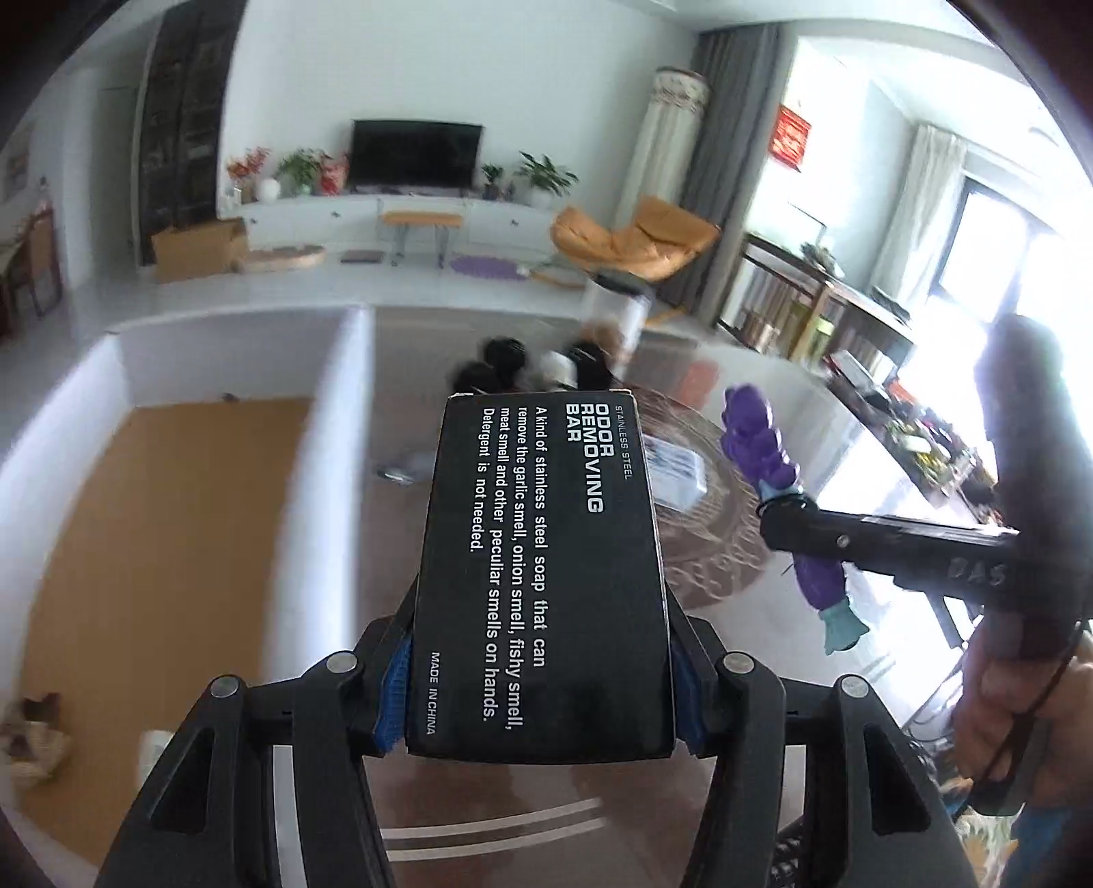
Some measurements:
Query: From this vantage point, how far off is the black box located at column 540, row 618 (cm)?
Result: 9.2 cm
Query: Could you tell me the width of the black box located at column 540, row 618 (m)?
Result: 0.059 m
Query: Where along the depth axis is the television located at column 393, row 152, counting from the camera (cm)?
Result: 203.3 cm
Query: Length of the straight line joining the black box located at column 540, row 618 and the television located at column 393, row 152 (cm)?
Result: 302.1 cm
